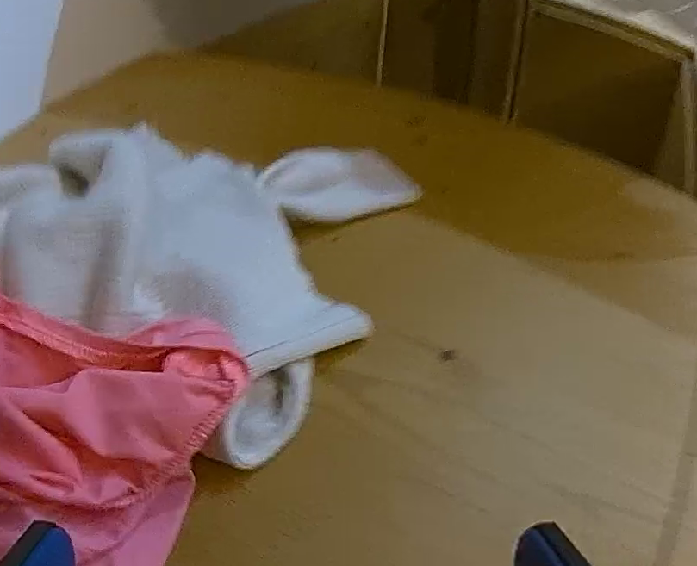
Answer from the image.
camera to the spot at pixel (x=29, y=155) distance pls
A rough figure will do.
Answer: 18 inches
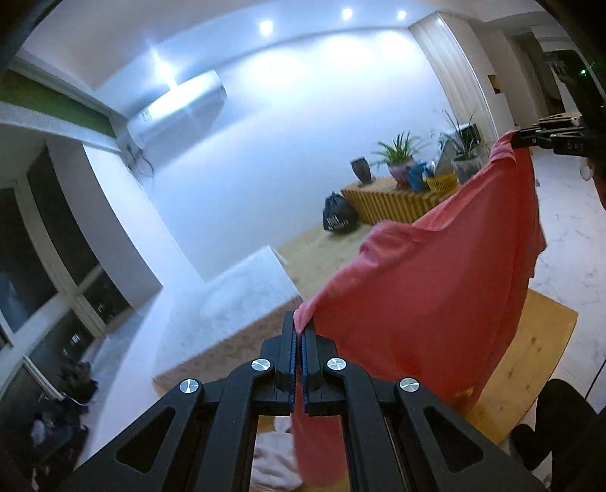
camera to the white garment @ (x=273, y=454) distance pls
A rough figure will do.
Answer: 20 inches
